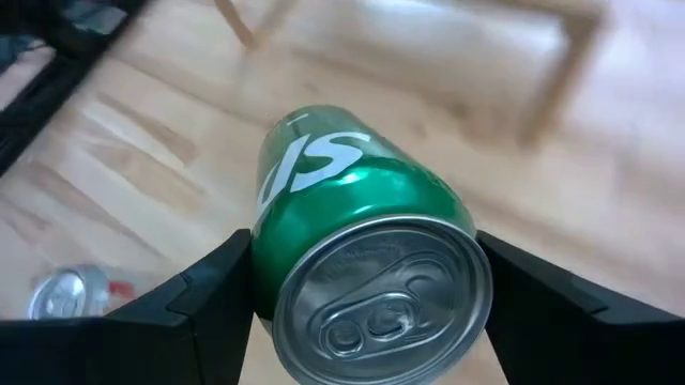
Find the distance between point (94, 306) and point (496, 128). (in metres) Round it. About 0.38 m.
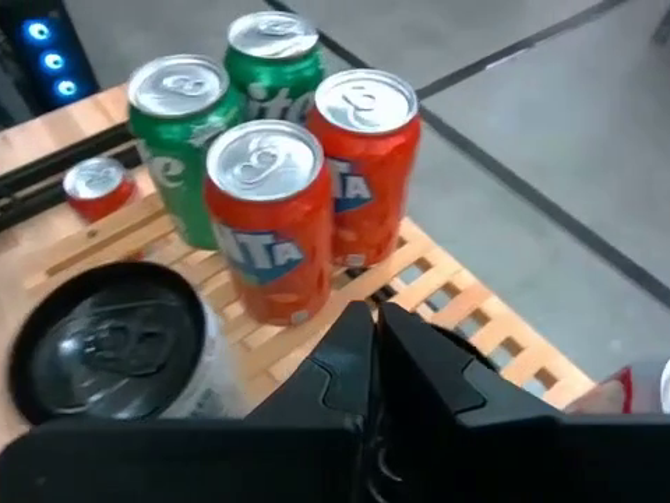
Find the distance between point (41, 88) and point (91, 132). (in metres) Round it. About 1.45 m.
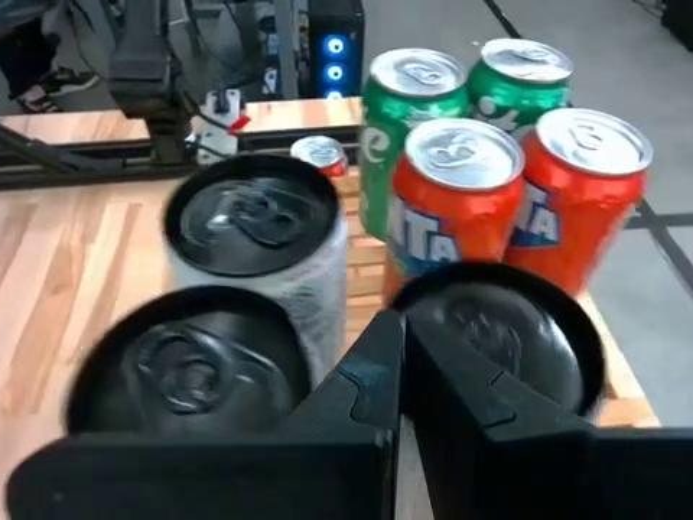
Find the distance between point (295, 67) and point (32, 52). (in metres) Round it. About 1.47 m.
